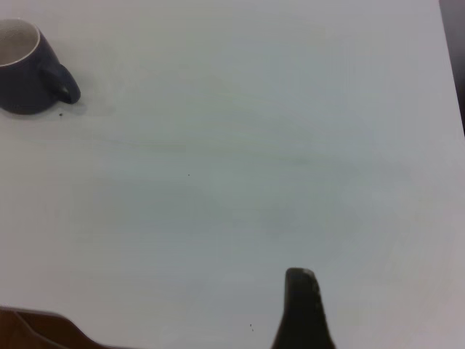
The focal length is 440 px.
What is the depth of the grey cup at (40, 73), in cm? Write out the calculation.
Physical span: about 10.1 cm
Endpoints: (40, 30), (40, 112)
Apparent span = 112 - 30 = 82 px
Depth = focal length * physical span / apparent span = 440 * 10.1 / 82 = 54.2 cm
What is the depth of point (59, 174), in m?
0.528
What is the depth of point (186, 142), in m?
0.550
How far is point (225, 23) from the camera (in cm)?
64.8
